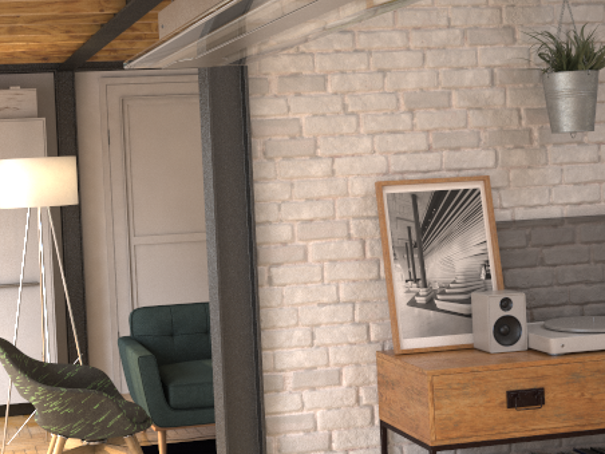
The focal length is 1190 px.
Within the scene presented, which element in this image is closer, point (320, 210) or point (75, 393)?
point (320, 210)

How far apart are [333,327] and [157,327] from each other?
10.8 ft

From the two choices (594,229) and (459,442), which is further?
(594,229)

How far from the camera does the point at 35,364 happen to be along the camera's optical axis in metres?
6.04

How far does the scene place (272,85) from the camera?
399 centimetres

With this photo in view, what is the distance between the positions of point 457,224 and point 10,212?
4.40 metres

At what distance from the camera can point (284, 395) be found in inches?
159

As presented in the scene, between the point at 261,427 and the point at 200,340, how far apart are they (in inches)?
133

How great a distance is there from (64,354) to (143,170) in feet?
4.75

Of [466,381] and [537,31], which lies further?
[537,31]

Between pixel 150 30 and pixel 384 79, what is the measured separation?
8.88 feet

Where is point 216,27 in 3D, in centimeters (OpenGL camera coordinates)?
(-13, 30, -179)

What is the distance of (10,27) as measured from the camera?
247 inches

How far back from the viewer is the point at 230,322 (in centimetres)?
393

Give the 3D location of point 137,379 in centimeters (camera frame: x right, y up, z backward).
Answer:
(-94, -87, -675)

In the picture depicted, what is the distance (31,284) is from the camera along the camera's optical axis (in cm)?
781

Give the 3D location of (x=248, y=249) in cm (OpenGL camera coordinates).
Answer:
(-18, -7, -394)

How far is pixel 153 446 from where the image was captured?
694cm

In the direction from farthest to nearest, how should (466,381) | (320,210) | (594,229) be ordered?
(594,229) > (320,210) > (466,381)

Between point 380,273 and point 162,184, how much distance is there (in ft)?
15.5

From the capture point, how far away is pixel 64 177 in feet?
21.9

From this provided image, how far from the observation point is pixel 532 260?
4.27 metres

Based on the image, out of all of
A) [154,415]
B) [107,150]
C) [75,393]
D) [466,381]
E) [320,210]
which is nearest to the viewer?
[466,381]
